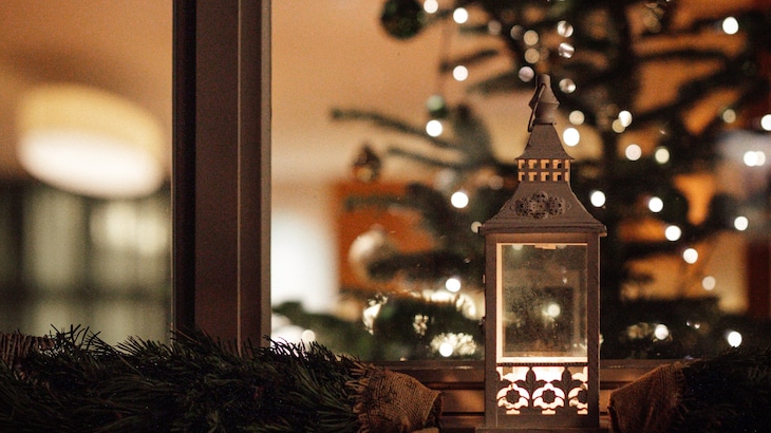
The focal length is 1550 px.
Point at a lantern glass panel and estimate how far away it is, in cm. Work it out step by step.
Position in the image: (542, 302)
Opposite edges: (542, 244), (542, 360)
Size in the image = 360 − 244 = 116 px
Actual size ≈ 12.4 cm
Distance from the camera = focal length × actual size / size in the image = 1550 × 12.4 / 116 = 165.7 cm
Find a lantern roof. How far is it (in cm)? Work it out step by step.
Position in the image: (543, 179)
Opposite edges: (543, 75), (543, 231)
Size in the image = 231 − 75 = 156 px
Actual size ≈ 16.6 cm
Distance from the camera = focal length × actual size / size in the image = 1550 × 16.6 / 156 = 164.9 cm
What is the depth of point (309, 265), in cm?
186.7
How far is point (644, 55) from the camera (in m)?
1.877
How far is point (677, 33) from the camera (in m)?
1.877
